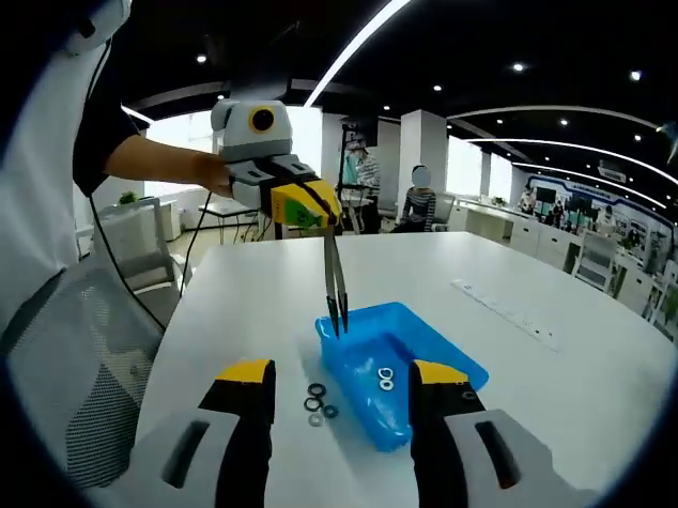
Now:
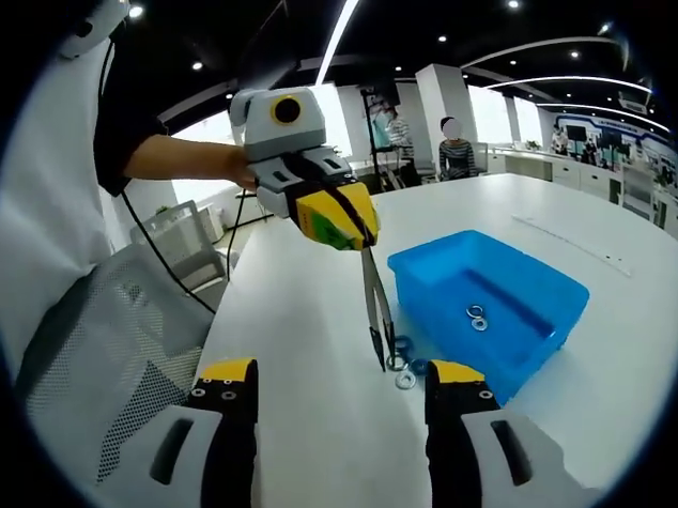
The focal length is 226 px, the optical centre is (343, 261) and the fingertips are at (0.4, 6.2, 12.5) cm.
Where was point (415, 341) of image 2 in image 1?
[328, 390]
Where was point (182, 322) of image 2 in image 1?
[128, 327]
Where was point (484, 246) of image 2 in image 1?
[406, 319]
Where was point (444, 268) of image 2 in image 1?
[366, 333]
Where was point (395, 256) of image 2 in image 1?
[322, 320]
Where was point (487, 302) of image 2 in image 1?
[398, 366]
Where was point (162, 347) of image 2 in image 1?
[110, 349]
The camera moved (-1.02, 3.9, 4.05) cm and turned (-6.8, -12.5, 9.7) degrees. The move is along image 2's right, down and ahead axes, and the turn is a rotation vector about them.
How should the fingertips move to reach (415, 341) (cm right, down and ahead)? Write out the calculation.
Match in image 1: (328, 390)
Lens distortion: too large to triangulate
Estimated depth ~ 18.3 cm
Right of the camera ~ 6.3 cm
Down from the camera ~ 7.1 cm
Offset = (right, down, depth) - fingertips = (6.3, 7.1, 18.3) - (0.4, 6.2, 12.5) = (5.9, 0.9, 5.8) cm
Between the fingers? no
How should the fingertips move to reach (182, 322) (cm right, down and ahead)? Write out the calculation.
Match in image 1: (128, 327)
Lens distortion: too large to triangulate
Estimated depth ~ 23.6 cm
Right of the camera ~ -21.4 cm
Down from the camera ~ 8.1 cm
Offset = (right, down, depth) - fingertips = (-21.4, 8.1, 23.6) - (0.4, 6.2, 12.5) = (-21.8, 1.9, 11.1) cm
Between the fingers? no
